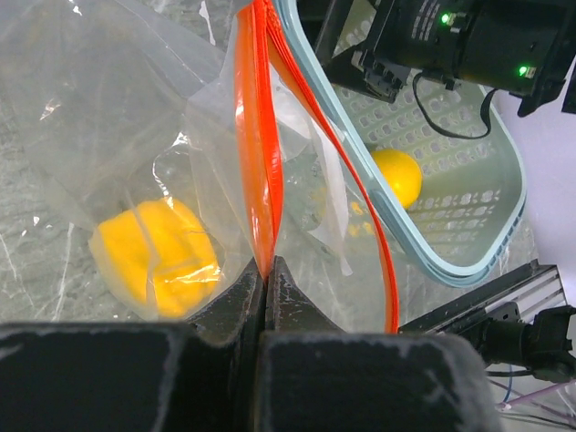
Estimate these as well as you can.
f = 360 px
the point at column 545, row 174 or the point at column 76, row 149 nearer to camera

The point at column 76, row 149

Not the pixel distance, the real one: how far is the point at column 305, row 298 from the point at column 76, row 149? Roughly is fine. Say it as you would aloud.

Twenty-nine centimetres

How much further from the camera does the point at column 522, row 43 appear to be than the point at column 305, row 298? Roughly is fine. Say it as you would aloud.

Twelve centimetres

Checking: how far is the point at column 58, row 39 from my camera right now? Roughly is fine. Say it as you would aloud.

Thirty-one centimetres

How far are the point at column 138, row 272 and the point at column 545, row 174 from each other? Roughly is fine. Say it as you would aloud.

Seventy-eight centimetres

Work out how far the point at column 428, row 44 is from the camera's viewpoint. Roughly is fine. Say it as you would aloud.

Twenty-five centimetres

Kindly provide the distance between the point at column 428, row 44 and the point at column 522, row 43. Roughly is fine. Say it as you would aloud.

Six centimetres

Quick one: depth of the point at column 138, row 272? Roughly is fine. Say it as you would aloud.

Twenty-seven centimetres

